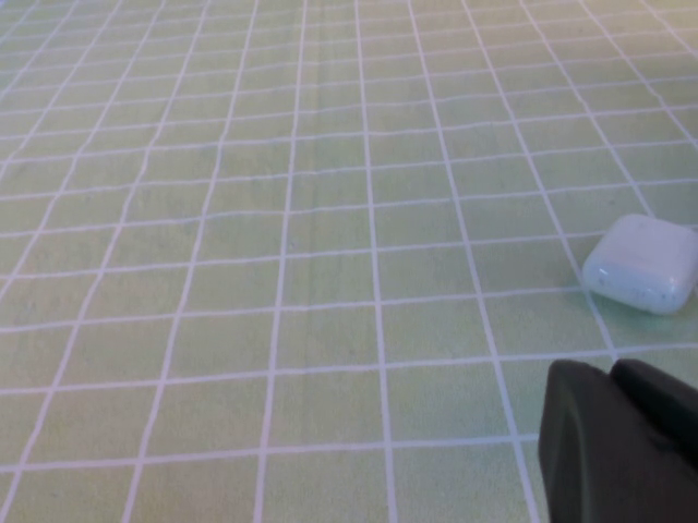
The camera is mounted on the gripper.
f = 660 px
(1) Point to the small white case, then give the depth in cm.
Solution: column 644, row 263, 28.9 centimeters
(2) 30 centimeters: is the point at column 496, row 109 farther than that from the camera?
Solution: yes
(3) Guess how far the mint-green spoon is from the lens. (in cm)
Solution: I can't see the mint-green spoon here.
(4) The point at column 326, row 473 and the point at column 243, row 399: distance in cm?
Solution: Roughly 5.2 centimeters in a straight line.
